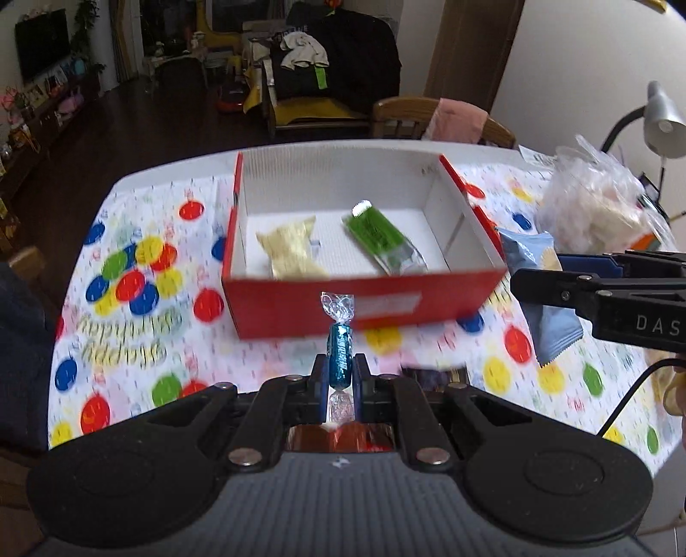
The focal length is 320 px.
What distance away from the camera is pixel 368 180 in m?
0.437

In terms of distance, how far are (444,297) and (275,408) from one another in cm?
26.9

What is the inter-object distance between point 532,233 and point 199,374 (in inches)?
22.18

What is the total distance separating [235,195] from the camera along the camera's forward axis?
0.319 meters

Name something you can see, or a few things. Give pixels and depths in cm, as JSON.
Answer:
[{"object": "blue candy", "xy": [340, 359], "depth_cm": 14.7}, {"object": "tablecloth", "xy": [142, 334], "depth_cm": 31.8}, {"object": "red box", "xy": [365, 300], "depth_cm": 29.4}]

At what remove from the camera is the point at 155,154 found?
71.63 inches

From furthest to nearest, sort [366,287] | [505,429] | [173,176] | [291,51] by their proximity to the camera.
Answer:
[291,51] > [173,176] > [366,287] > [505,429]

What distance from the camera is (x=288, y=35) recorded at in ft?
4.925

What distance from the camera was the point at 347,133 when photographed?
80.07 inches

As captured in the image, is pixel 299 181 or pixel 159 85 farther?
pixel 159 85

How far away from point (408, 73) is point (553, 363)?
2.211 m

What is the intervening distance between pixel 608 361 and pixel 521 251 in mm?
381

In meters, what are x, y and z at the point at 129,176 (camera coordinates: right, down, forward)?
(-0.405, -0.210, 0.497)

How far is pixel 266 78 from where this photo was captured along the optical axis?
156.5 centimetres

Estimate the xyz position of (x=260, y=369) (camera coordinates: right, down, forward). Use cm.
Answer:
(-8.0, 8.5, 31.4)

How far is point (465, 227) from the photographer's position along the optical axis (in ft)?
1.226

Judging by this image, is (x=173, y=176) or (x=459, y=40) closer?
(x=173, y=176)

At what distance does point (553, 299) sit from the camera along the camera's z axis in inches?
5.37
